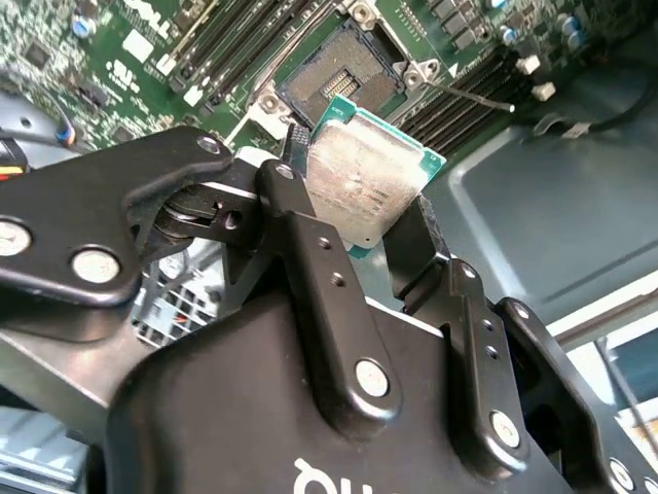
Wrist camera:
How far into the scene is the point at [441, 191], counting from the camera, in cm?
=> 27.3
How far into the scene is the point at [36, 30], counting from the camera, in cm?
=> 22.2
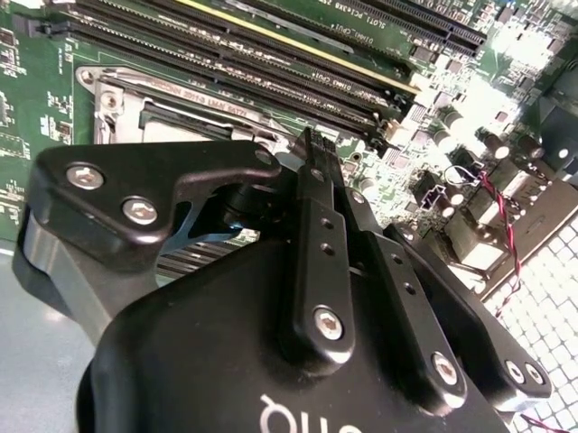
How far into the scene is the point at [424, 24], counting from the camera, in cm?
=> 13.3
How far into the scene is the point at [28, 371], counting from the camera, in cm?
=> 17.3
